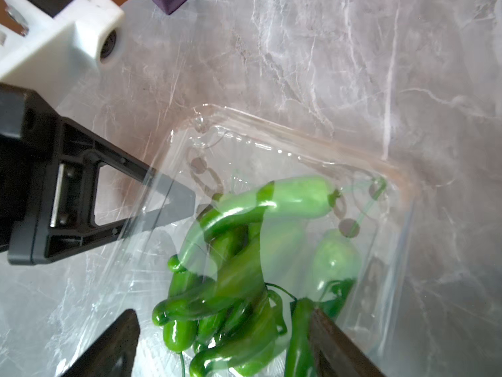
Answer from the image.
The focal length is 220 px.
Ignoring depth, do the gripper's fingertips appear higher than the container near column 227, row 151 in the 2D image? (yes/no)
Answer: no
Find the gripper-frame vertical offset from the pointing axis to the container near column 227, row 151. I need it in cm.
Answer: up by 2.9 cm
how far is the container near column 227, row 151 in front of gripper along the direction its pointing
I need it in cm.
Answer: 13.7 cm
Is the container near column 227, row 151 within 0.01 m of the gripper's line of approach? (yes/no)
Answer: no
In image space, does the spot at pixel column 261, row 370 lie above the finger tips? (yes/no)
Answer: no
